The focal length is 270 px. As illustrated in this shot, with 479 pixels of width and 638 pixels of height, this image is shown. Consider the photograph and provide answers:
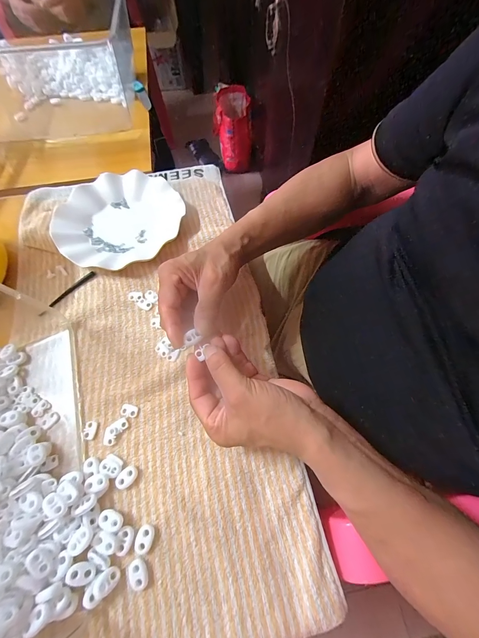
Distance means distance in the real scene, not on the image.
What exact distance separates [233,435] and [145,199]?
1.250 ft

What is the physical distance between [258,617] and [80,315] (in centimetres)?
36.2

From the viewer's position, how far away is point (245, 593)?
24.0 centimetres

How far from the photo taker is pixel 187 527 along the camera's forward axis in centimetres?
25.9

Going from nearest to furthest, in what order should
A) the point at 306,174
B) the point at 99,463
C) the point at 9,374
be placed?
the point at 99,463, the point at 9,374, the point at 306,174

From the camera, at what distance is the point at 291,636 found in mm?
227

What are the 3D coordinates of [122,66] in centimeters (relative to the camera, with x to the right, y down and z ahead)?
(-25.5, -54.9, 59.3)

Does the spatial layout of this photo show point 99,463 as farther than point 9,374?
No

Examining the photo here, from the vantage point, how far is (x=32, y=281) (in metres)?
0.37

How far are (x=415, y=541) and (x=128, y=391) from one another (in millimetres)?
293

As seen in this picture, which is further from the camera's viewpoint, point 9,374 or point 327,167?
point 327,167

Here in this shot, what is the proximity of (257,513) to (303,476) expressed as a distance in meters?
0.06

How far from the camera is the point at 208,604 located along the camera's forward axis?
0.24 meters

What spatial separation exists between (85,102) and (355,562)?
0.87m

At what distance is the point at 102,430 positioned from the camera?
29.5 centimetres

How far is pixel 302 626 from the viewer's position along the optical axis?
0.23 metres

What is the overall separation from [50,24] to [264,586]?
126.9 cm

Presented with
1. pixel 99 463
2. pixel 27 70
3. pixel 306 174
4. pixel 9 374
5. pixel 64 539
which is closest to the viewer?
pixel 64 539

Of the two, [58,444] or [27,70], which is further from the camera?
[27,70]

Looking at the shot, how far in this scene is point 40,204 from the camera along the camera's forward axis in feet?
1.45

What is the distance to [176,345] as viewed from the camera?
26.7cm

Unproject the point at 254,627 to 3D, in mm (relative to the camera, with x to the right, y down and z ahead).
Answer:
(12, 260, 230)

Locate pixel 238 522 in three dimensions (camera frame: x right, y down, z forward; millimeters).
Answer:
(-1, 194, 260)
